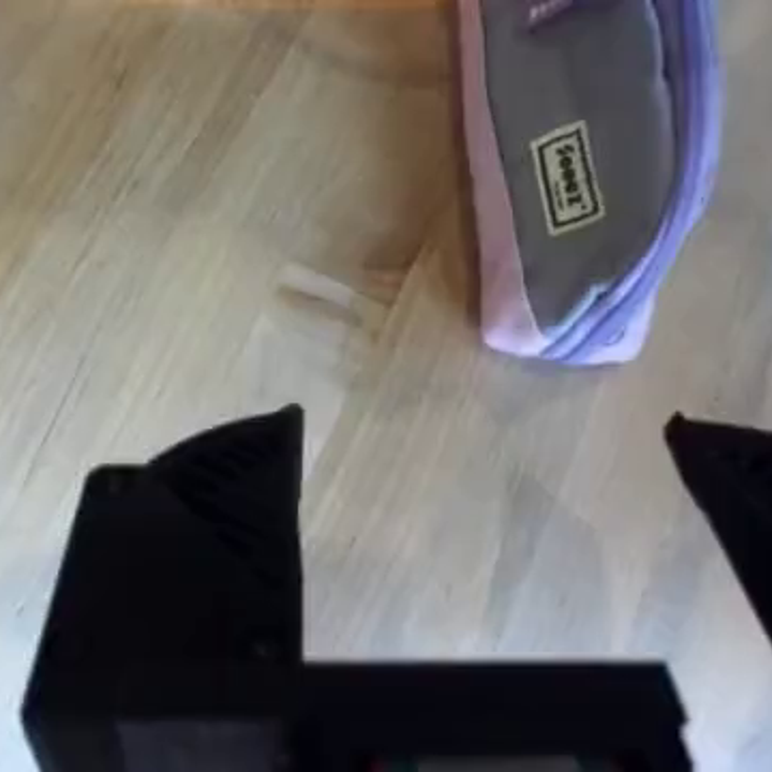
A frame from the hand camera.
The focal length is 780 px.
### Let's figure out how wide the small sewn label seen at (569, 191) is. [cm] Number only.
1.9

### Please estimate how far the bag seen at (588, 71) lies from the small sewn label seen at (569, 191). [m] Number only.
0.044

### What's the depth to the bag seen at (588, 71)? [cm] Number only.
28.3

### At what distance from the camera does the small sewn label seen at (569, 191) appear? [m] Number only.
0.282

